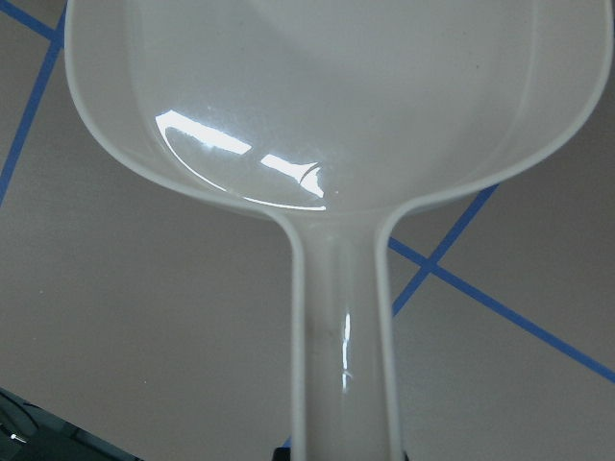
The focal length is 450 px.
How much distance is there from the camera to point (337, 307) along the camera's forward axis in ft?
0.461

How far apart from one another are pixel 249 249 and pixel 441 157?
0.268 metres

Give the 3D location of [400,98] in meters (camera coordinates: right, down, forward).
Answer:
(0.043, -0.062, 0.207)

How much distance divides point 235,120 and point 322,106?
0.135 feet

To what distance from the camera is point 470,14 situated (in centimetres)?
20.8

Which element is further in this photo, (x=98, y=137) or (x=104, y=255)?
(x=104, y=255)

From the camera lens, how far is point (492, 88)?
206 mm

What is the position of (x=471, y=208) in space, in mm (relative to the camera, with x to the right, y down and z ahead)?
(149, -22, 407)

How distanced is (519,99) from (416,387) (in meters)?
0.351

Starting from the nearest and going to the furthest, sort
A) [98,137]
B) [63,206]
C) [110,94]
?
[98,137], [110,94], [63,206]

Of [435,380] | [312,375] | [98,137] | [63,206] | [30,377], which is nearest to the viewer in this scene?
[312,375]

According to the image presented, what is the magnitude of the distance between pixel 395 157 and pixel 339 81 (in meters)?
0.044

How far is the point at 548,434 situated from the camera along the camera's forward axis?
1.573ft

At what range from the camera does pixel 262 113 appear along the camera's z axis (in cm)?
21.0

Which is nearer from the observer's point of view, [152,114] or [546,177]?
[152,114]

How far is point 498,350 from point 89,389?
1.469ft

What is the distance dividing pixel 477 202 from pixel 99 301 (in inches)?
15.34

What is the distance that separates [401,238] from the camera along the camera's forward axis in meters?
0.421

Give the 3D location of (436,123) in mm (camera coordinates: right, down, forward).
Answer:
(59, -50, 205)

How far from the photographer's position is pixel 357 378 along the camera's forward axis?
134 millimetres

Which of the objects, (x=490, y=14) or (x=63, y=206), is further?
(x=63, y=206)

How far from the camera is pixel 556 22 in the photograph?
19.6 cm

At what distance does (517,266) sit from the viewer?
1.382 ft
